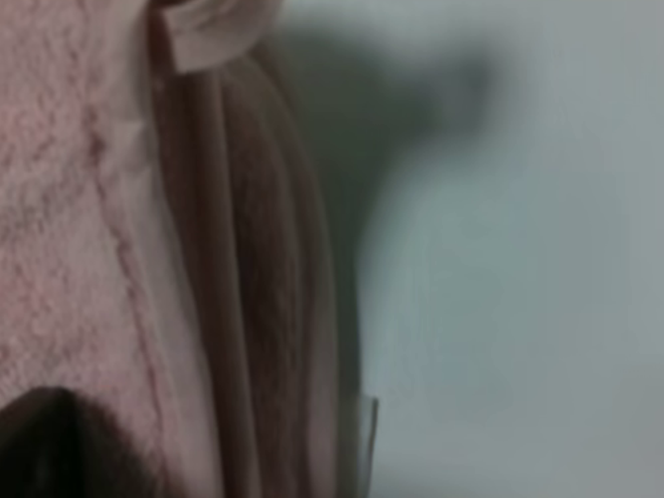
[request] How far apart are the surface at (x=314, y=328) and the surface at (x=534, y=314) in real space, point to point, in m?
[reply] Somewhere around 0.034 metres.
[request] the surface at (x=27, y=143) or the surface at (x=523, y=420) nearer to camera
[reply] The closer one is the surface at (x=27, y=143).
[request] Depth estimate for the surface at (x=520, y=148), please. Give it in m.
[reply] I'd say 0.124 metres.
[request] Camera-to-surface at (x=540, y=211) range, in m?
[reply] The depth is 0.124 metres.
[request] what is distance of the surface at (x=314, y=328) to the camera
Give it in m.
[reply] Maybe 0.126 metres.
